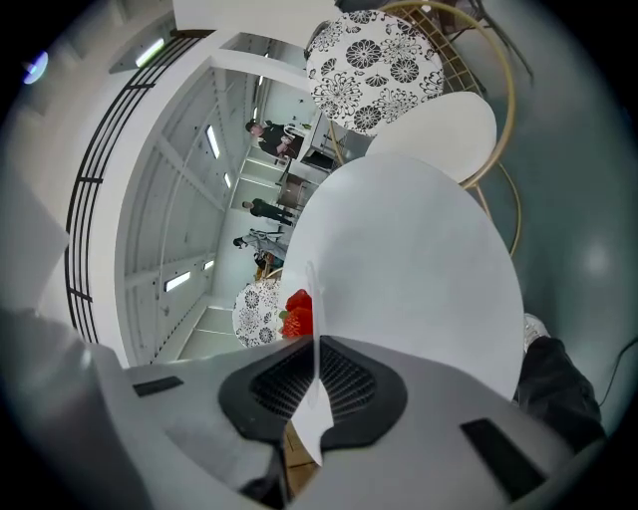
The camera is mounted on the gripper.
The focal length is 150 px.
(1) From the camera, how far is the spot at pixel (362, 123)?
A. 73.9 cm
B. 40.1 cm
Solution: B
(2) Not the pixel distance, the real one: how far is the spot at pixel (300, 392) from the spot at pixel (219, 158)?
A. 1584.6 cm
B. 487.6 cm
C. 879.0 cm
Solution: B
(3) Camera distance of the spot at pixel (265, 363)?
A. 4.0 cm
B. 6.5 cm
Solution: B
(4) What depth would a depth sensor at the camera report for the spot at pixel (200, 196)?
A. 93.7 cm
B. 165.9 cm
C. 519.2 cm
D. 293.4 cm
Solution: D
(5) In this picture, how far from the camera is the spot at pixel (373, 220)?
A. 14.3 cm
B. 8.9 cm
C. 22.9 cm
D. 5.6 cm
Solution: A
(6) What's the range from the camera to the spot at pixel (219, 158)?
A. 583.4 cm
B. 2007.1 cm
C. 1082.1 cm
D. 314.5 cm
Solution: D
